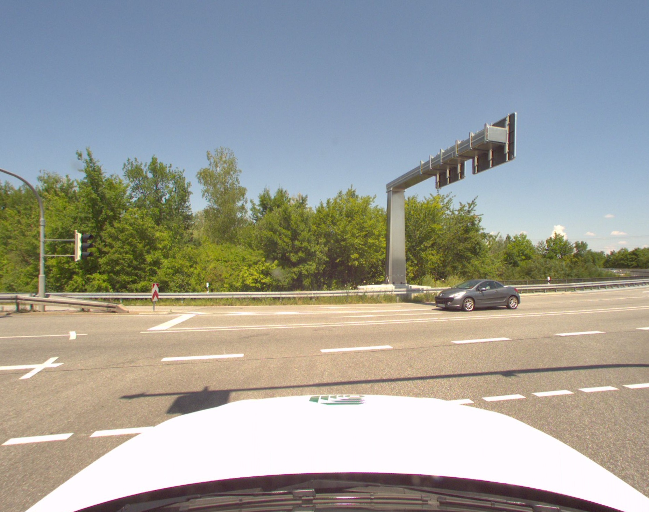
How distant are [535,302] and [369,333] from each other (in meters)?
14.2

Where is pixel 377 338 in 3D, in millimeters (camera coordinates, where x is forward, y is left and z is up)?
(7893, -1259, -1917)

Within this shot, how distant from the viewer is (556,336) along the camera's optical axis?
7.76 metres

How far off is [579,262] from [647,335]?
85.7 m

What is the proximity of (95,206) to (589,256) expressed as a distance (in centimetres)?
9286

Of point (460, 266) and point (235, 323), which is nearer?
point (235, 323)

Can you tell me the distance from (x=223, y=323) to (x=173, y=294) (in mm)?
11109

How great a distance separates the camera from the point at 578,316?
11.7 metres

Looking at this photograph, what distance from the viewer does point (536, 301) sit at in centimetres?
1905

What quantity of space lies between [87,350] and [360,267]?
2338 cm

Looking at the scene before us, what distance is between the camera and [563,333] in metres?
8.22

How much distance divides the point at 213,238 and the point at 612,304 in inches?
1167

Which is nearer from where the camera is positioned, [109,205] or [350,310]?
[350,310]

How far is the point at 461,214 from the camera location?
2986 cm

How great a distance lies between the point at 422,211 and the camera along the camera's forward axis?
32931 mm

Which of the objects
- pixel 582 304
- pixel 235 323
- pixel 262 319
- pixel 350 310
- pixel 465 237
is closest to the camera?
pixel 235 323

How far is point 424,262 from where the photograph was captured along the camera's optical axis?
29330mm

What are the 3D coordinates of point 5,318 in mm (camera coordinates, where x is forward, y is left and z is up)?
(13544, 12485, -2443)

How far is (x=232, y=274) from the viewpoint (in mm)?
23263

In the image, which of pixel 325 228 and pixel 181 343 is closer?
pixel 181 343

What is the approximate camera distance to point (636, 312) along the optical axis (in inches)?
516

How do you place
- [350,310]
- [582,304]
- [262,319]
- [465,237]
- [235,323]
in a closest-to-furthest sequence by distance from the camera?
1. [235,323]
2. [262,319]
3. [350,310]
4. [582,304]
5. [465,237]

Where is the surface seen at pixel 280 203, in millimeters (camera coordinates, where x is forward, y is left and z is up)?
(26951, 3431, 4077)
